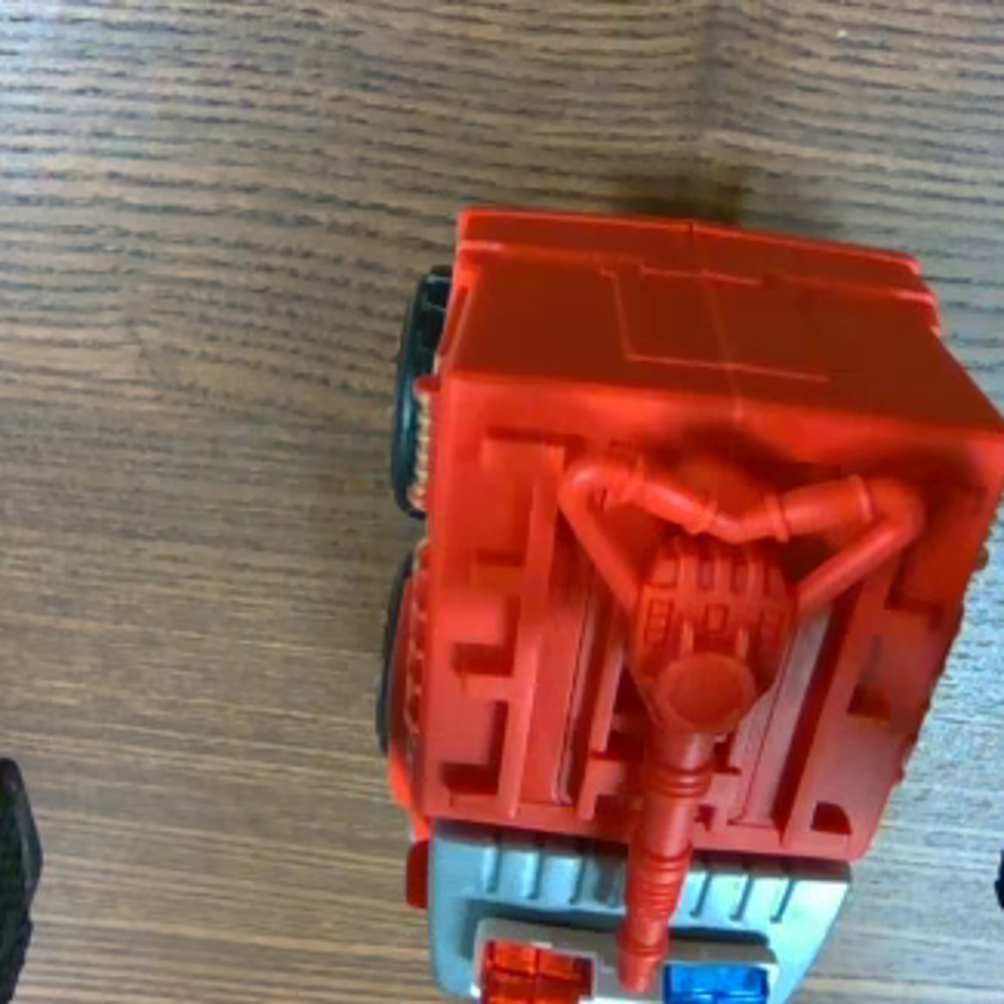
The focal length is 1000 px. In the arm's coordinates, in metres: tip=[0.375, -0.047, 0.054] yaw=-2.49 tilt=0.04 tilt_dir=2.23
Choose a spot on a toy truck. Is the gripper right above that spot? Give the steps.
Toy truck: pixel (706, 448)
Where the gripper would land: (533, 813)
Gap right in the picture ≈ 0.013 m
Gap up in the picture ≈ 0.040 m
Picture right, in the arm's axes = (cos(yaw), sin(yaw)) = (cos(-2.49), sin(-2.49)) = (-0.795, -0.606)
Picture up, in the arm's axes = (-sin(yaw), cos(yaw)) = (0.606, -0.795)
Move = gap right * picture right + gap up * picture up = 0.013 * (-0.795, -0.606) + 0.040 * (0.606, -0.795) = (0.014, -0.040) m
Goal = tip + move = (0.375, -0.047) + (0.014, -0.040) = (0.389, -0.087) m
Distance to move = sqrt(0.014^2 + (-0.040)^2) = 0.042 m
Lined up (within 0.02 m)? 0.042 >= 0.02, so no
